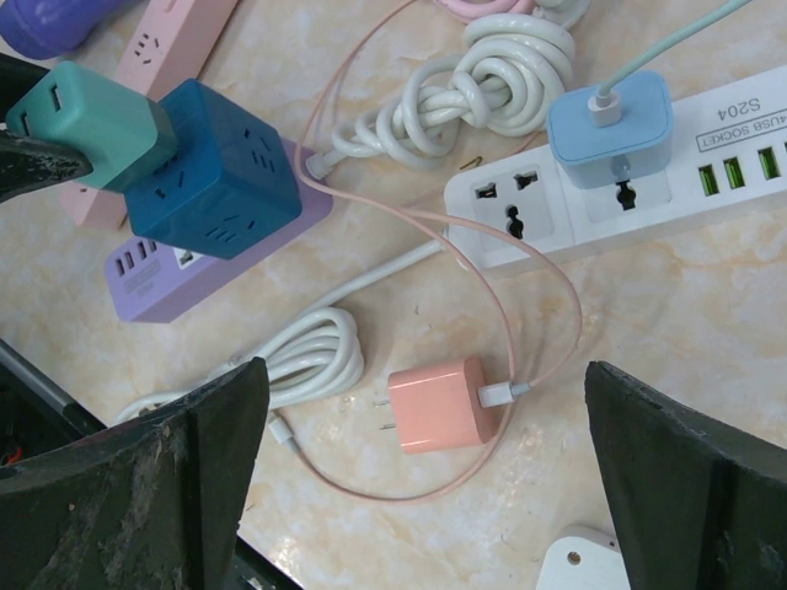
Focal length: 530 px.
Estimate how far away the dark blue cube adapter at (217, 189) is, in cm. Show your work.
Actual span ≈ 7.5 cm
Opposite edges: (194, 250), (247, 111)
Span in the image = sqrt((247 - 194)^2 + (250 - 111)^2) = 149 px
Depth = focal length * actual span / span in the image = 530 * 7.5 / 149 = 26.7 cm
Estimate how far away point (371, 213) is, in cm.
30.7
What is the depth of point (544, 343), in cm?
26.5
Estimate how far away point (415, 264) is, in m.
0.294
